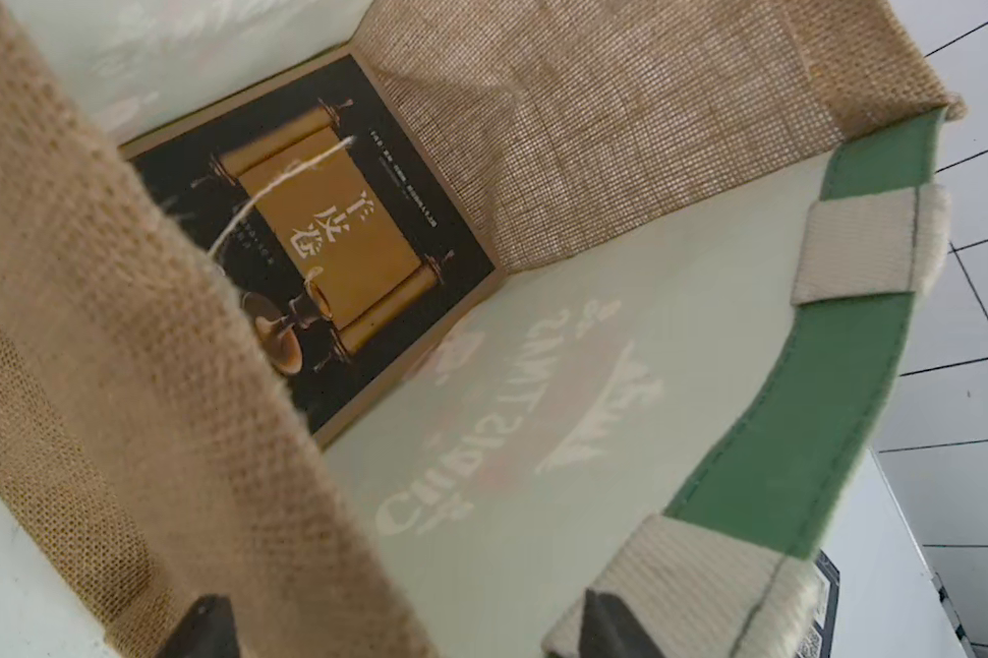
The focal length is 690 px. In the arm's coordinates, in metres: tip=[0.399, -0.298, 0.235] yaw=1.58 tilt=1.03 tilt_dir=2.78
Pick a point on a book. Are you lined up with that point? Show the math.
Book: pixel (290, 177)
Spot straight below the gripper: (117, 608)
Offset right in the image ~ 0.052 m
Offset up in the image ~ 0.180 m
Image right, in the arm's axes = (cos(yaw), sin(yaw)) = (cos(1.58), sin(1.58)) = (-0.009, 1.000)
Image up, in the arm's axes = (-sin(yaw), cos(yaw)) = (-1.000, -0.009)
Move = offset right * image right + offset up * image up = 0.052 * (-0.009, 1.000) + 0.180 * (-1.000, -0.009) = (-0.180, 0.050) m
Target = tip + move = (0.399, -0.298) + (-0.180, 0.050) = (0.219, -0.248) m
Length of the move = sqrt((-0.180)**2 + 0.050**2) = 0.187 m
Lined up (within 0.02 m)? 0.187 >= 0.02, so no
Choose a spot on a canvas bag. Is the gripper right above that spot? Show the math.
Canvas bag: pixel (629, 34)
Spot straight below the gripper: (117, 608)
Offset right in the image ~ 0.131 m
Offset up in the image ~ 0.189 m
Image right, in the arm's axes = (cos(yaw), sin(yaw)) = (cos(1.58), sin(1.58)) = (-0.009, 1.000)
Image up, in the arm's axes = (-sin(yaw), cos(yaw)) = (-1.000, -0.009)
Move = offset right * image right + offset up * image up = 0.131 * (-0.009, 1.000) + 0.189 * (-1.000, -0.009) = (-0.190, 0.129) m
Target = tip + move = (0.399, -0.298) + (-0.190, 0.129) = (0.209, -0.169) m
Length of the move = sqrt((-0.190)**2 + 0.129**2) = 0.230 m
Lined up (within 0.02 m)? 0.230 >= 0.02, so no
